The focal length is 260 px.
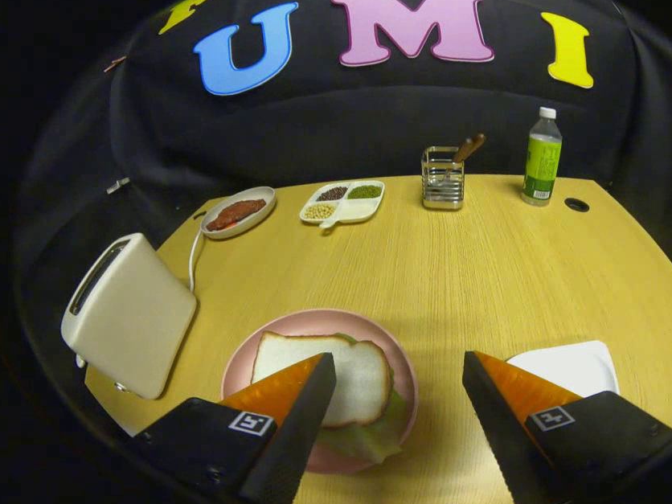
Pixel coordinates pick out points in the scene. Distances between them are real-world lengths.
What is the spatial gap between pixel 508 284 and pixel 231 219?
57.8 centimetres

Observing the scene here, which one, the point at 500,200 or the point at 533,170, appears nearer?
the point at 533,170

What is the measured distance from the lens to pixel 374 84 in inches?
18.90

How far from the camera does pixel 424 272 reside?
32.3 cm

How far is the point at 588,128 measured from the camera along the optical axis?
14.32 inches

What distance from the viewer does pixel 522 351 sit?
19.5cm

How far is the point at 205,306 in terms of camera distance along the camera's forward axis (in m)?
0.388

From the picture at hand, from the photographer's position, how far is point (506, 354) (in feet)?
0.658

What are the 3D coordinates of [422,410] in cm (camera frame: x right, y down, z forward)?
(6.6, 16.2, 18.4)

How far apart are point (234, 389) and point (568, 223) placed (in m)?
0.557

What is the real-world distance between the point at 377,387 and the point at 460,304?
14.8 cm

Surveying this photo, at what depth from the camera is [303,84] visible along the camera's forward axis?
1.676 feet

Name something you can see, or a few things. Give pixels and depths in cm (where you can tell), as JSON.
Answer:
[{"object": "white tray", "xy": [574, 365], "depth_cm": 15.0}, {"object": "metal utensil holder", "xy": [443, 178], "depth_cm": 40.8}, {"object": "green-labelled bottle", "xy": [542, 157], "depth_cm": 31.5}, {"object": "pink plate", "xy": [298, 328], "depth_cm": 28.4}, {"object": "cream toaster", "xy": [133, 322]}]

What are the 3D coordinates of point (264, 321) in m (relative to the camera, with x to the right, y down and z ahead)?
(-0.098, 0.101, 0.328)

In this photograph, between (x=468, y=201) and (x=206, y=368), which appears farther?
(x=468, y=201)

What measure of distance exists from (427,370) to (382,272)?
0.163m

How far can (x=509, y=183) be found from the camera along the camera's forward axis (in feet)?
1.526

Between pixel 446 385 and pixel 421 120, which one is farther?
pixel 421 120
